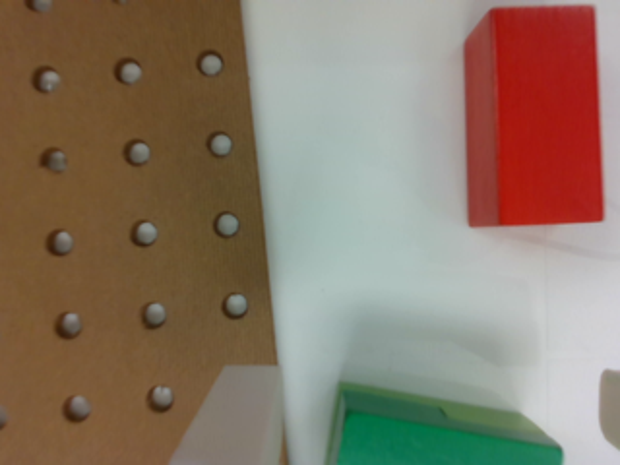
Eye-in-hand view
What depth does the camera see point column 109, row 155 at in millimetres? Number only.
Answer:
153
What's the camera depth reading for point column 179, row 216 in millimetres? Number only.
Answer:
153
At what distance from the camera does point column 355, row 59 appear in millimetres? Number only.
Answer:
156
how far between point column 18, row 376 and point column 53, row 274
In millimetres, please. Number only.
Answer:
28
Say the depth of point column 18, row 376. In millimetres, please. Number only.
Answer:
152
